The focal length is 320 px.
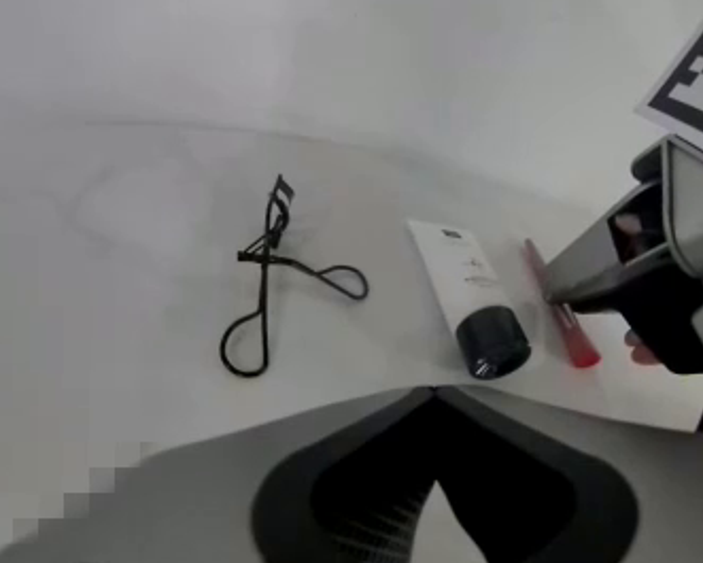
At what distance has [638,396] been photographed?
0.511 ft

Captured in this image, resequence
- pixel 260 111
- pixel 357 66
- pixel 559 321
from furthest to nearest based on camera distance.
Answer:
pixel 260 111 → pixel 357 66 → pixel 559 321

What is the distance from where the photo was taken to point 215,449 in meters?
0.076

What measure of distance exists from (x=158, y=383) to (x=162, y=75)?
0.890 feet

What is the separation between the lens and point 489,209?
0.855 ft

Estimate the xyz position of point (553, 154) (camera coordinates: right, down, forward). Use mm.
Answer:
(205, -128, 268)

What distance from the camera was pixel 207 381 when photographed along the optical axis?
5.01 inches

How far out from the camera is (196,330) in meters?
0.140

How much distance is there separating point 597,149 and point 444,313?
273mm

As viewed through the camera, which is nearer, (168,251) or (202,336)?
(202,336)

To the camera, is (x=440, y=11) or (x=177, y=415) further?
(x=440, y=11)

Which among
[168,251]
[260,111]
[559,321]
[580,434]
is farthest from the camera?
[260,111]

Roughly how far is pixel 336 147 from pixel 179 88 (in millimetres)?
158

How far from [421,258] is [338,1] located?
0.693 ft

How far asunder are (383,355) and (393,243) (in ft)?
0.264

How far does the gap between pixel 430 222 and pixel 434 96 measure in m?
0.121

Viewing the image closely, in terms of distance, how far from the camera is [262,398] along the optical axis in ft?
0.420

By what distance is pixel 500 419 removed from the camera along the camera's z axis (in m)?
0.079

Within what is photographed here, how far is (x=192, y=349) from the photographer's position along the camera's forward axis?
0.134m

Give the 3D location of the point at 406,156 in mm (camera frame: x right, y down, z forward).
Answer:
(51, -120, 287)

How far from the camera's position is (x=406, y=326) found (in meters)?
0.165

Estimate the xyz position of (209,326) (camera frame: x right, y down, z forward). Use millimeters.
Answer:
(-63, 21, 143)
